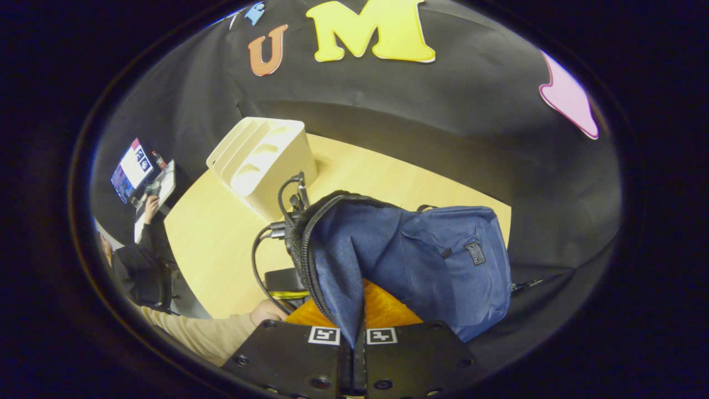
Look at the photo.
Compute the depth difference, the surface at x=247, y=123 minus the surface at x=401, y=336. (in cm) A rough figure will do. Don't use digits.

Forty-four centimetres

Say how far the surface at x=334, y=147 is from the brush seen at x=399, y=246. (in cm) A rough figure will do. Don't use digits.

No brush in view

